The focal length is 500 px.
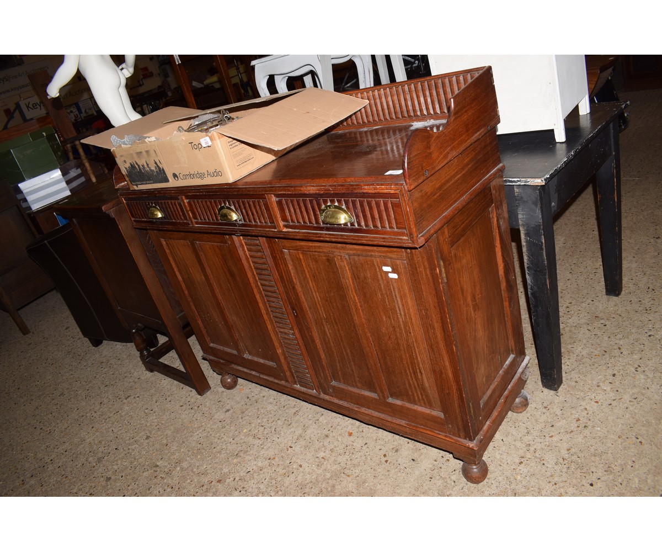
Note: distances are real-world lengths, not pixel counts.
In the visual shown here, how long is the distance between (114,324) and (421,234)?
218 cm

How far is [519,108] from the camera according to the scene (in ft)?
5.55

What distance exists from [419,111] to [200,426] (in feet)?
5.13

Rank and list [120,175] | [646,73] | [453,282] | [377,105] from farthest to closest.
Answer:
[646,73], [120,175], [377,105], [453,282]

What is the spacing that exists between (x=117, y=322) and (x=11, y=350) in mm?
1190

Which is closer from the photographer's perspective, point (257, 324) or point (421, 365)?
point (421, 365)

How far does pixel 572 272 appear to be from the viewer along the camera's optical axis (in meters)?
2.39

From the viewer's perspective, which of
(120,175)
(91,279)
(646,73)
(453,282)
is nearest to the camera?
(453,282)

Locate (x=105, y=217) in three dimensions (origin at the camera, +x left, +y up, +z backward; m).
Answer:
(0.96, 0.25, -2.11)

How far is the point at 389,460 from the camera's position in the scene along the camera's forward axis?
1712mm

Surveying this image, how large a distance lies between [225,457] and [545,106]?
5.64ft

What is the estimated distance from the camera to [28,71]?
709cm

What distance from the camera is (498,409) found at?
1.57 meters

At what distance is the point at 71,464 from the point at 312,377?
1.21m

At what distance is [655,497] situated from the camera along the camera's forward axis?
1.30 m

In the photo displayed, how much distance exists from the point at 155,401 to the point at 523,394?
66.8 inches

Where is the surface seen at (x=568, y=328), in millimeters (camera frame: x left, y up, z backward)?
(-982, -215, -2047)

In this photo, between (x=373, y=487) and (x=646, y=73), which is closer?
(x=373, y=487)

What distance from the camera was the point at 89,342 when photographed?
10.5ft

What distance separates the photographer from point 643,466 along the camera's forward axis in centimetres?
141

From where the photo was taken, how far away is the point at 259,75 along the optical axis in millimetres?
3496

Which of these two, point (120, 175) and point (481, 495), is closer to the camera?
point (481, 495)

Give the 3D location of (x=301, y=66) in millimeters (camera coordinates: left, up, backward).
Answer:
(203, 1438, -3400)
